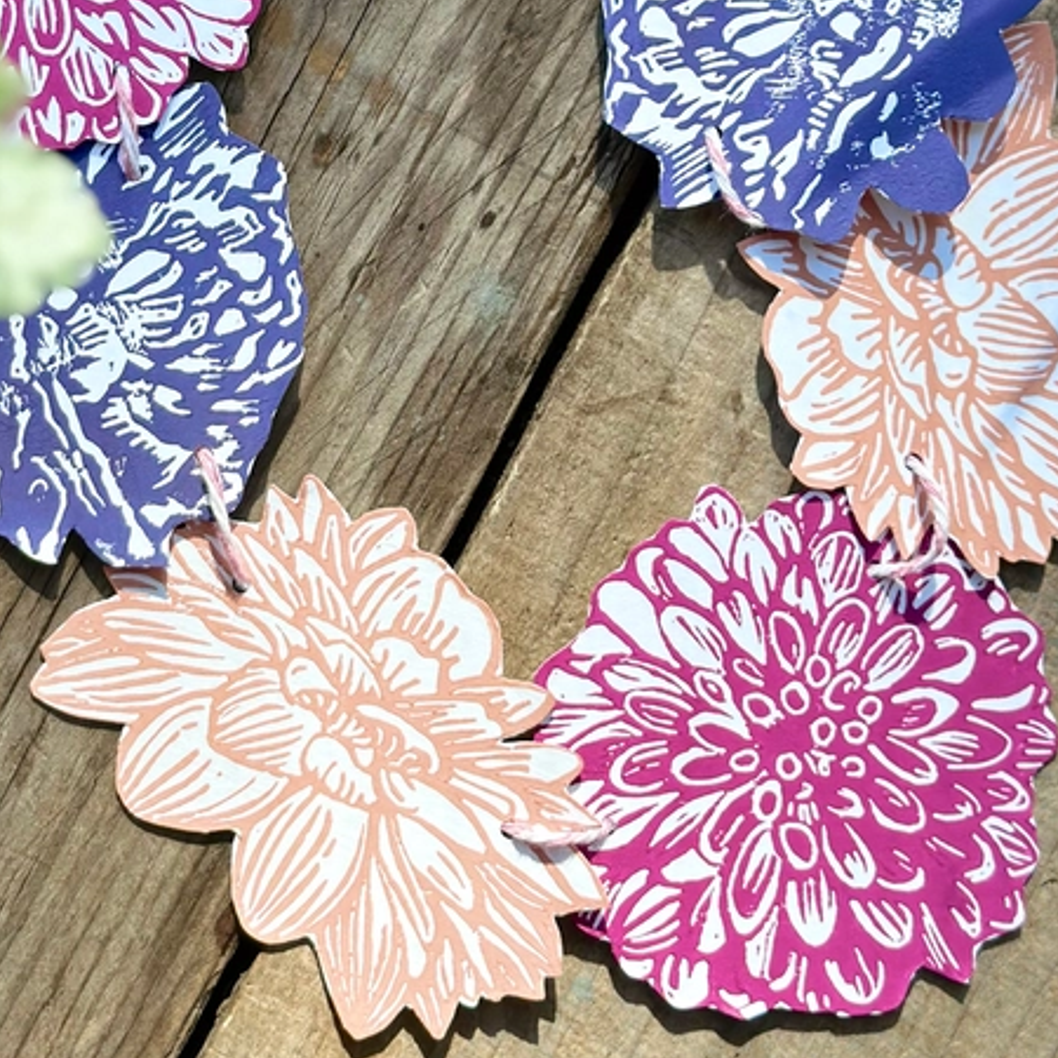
[request] Does the magenta flower cutout seen at (802, 760) surpass 6 cm in width? Return JSON.
[reply] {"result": true}
